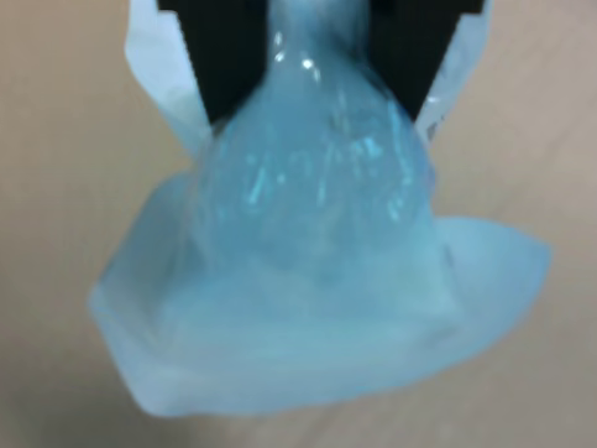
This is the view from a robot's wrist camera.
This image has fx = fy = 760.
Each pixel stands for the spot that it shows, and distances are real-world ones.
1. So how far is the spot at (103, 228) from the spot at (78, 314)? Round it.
1 in
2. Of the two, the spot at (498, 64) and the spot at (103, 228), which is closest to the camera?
the spot at (103, 228)
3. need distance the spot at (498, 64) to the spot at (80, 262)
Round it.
7 in
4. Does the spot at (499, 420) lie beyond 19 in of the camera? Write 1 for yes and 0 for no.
0
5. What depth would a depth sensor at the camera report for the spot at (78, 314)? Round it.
9 in
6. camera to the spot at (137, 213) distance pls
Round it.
9 in
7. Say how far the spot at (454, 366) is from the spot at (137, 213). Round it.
4 in
